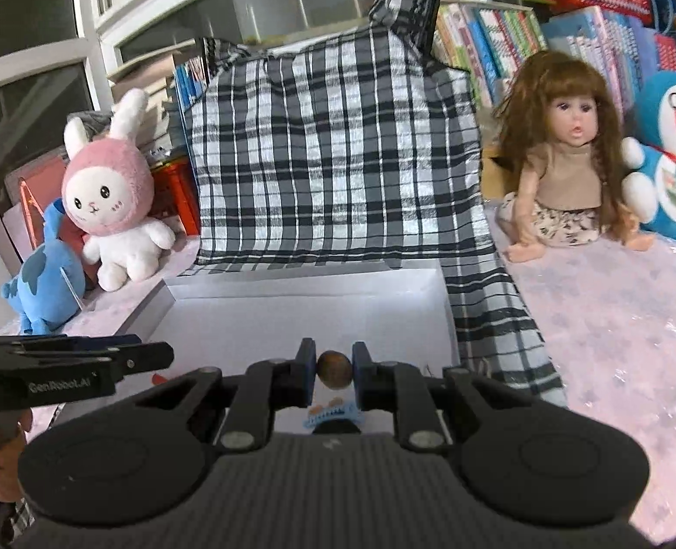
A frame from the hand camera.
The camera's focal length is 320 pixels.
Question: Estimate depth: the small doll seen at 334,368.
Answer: That's 0.122 m.

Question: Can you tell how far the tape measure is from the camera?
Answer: I can't answer that: there isn't a tape measure in the photo.

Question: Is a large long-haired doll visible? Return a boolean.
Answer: true

